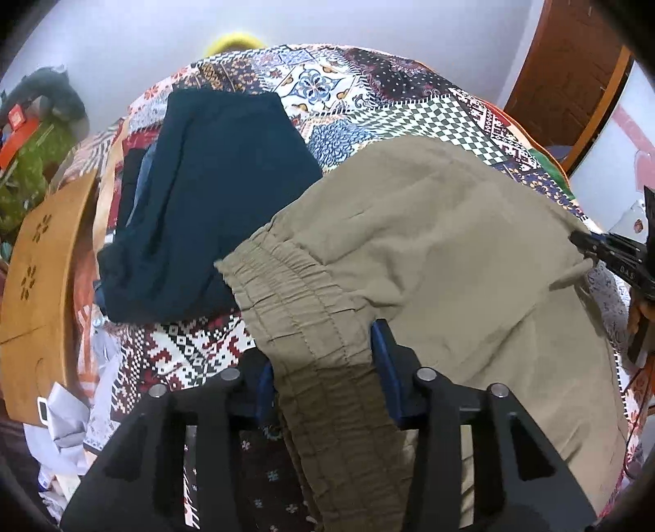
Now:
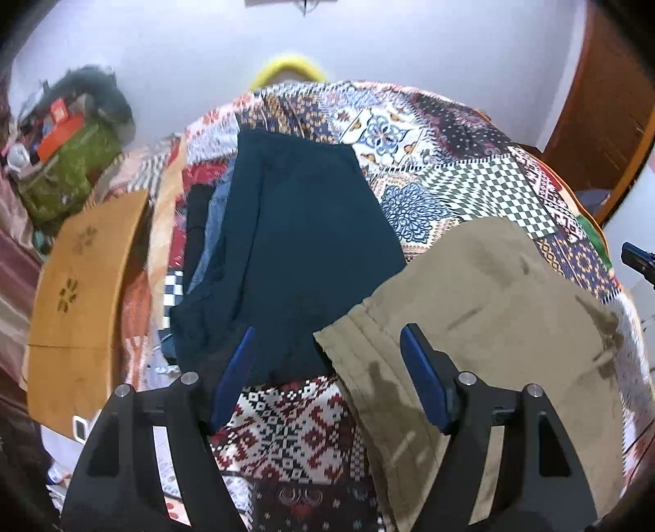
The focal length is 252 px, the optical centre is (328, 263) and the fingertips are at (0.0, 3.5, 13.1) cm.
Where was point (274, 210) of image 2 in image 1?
[195, 152]
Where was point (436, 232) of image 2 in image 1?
[357, 152]
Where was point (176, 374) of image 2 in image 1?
[111, 326]
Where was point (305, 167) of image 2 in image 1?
[230, 116]
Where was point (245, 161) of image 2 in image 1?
[170, 115]
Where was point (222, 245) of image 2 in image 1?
[147, 190]
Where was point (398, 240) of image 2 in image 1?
[320, 167]
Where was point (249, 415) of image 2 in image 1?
[178, 361]
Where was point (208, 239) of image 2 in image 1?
[138, 190]
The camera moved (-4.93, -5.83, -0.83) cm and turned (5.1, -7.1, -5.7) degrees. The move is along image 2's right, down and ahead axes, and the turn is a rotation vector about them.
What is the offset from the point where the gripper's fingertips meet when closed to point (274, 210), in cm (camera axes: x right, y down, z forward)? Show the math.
Match in image 1: (195, 152)
Lens distortion: too large to triangulate
Estimated depth ≈ 28.1 cm
Right of the camera ≈ -6.2 cm
Down from the camera ≈ -6.2 cm
From the fingertips = (right, down, depth) - fingertips = (-6.2, -6.2, 28.1) - (0.0, 3.5, 13.1) = (-6.2, -9.7, 15.0) cm
Between the fingers? no
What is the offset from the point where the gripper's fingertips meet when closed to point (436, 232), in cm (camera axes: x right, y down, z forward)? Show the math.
Match in image 1: (357, 152)
Lens distortion: too large to triangulate
Estimated depth ≈ 27.4 cm
Right of the camera ≈ 12.5 cm
Down from the camera ≈ -3.6 cm
From the fingertips = (right, down, depth) - fingertips = (12.5, -3.6, 27.4) - (0.0, 3.5, 13.1) = (12.5, -7.1, 14.3) cm
Between the fingers? no
